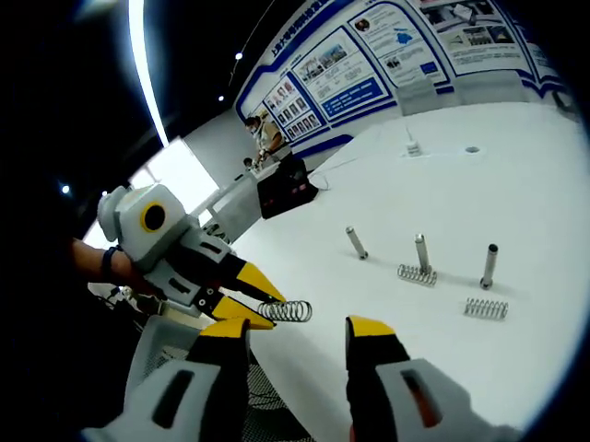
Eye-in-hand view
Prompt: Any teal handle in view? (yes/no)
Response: no

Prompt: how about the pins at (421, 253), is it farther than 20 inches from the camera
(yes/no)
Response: no

